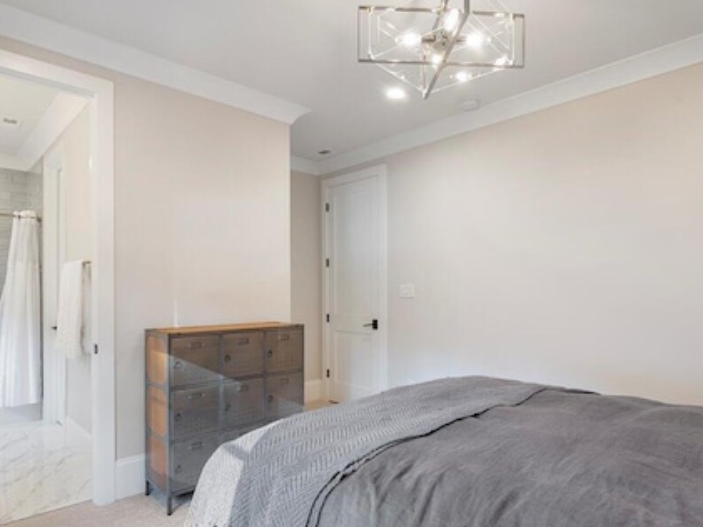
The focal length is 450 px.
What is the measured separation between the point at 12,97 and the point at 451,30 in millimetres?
3338

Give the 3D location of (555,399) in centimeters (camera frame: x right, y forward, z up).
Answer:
(87, 184, -58)

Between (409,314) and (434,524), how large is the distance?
3155 millimetres

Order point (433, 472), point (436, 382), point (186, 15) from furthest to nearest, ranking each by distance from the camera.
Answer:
point (186, 15) > point (436, 382) > point (433, 472)

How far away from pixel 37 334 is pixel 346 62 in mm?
3721

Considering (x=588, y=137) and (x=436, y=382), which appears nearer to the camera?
(x=436, y=382)

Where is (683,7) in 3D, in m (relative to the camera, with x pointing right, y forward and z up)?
(1.68, 2.29, 1.28)

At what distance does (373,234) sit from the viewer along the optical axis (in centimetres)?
447

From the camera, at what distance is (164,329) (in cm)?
286

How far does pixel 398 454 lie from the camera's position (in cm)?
123

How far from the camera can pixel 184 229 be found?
3068 mm

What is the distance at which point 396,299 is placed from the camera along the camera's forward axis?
4.21 meters

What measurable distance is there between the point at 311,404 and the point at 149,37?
3.46 metres

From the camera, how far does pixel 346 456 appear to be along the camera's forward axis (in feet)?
4.00

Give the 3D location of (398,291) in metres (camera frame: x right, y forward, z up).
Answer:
(0.45, 4.20, -0.27)

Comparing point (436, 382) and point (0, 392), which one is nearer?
point (436, 382)

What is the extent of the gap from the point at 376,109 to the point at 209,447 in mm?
2696

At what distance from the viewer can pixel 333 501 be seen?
1092mm

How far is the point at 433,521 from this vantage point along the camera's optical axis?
0.96 metres

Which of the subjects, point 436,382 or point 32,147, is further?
point 32,147

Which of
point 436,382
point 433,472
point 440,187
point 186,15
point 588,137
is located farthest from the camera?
point 440,187

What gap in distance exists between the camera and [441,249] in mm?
3861

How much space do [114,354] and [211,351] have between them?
58 centimetres
